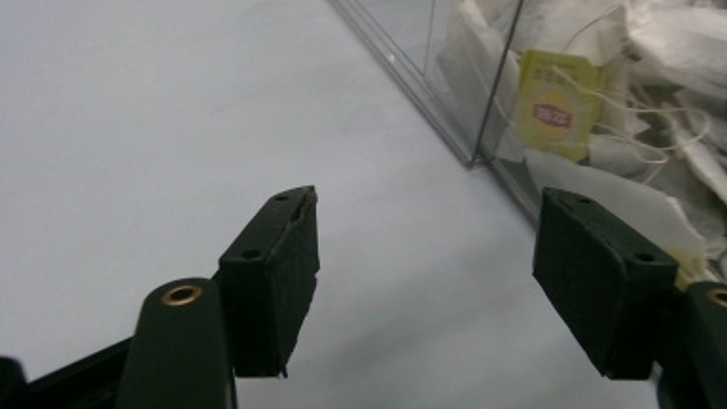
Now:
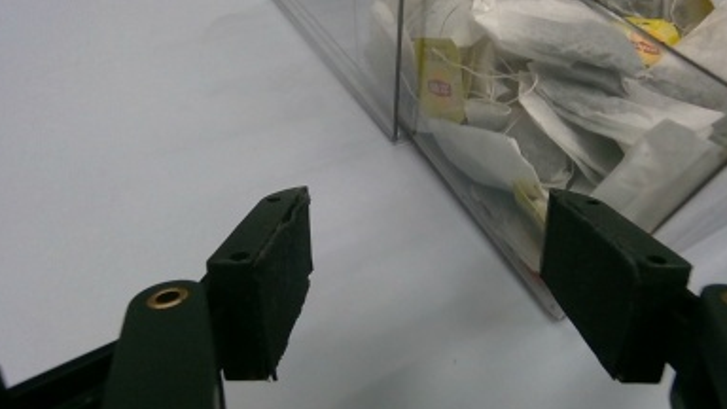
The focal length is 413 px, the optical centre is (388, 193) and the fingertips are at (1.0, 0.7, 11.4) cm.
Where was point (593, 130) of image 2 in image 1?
out of view
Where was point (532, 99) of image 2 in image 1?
[696, 145]
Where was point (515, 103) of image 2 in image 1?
[675, 149]
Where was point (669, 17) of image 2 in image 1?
out of view
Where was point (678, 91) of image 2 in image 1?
out of view
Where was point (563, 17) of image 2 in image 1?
out of view
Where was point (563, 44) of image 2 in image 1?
out of view
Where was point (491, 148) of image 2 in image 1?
[633, 203]
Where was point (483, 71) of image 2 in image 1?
[620, 100]
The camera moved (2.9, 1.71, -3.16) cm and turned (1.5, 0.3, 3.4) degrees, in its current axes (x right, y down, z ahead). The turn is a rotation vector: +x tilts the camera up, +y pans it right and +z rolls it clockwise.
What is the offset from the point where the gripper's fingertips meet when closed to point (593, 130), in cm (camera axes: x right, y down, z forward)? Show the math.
In image 1: out of view, so can't triangulate
Estimated depth ≈ 13.2 cm
Right of the camera = (x − centre x) × depth ÷ focal length = (593 − 388) × 13.2 ÷ 413 = 6.6 cm
Down from the camera = (y − centre y) × depth ÷ focal length = (130 − 193) × 13.2 ÷ 413 = -2.0 cm
Offset = (right, down, depth) − fingertips = (6.6, -2.0, 13.2) − (1.0, 0.7, 11.4) = (5.6, -2.7, 1.8) cm
Between the fingers? no
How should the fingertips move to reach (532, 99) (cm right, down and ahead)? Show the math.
In image 1: (696, 145)
Lens distortion: small
With the camera's turn undone = (696, 145) rotated by (-1.5, -0.3, -3.4) degrees = (689, 138)
Disparity in x = 689 − 532 = 157 px
Pixels from centre = 689 − 388 = 301 px
Depth = (focal length × move right − pixels from centre × move ahead) ÷ disparity = (413 × 2.9 − 301 × (-3.16)) ÷ 157 = (1197.7 − (-951.16)) ÷ 157 = 2148.86 ÷ 157 = 13.7 cm
Right of the camera = (x − centre x) × depth ÷ focal length = (532 − 388) × 13.7 ÷ 413 = 4.8 cm
Down from the camera = (y − centre y) × depth ÷ focal length = (99 − 193) × 13.7 ÷ 413 = -3.1 cm
Offset = (right, down, depth) − fingertips = (4.8, -3.1, 13.7) − (1.0, 0.7, 11.4) = (3.8, -3.8, 2.3) cm
Between the fingers? no
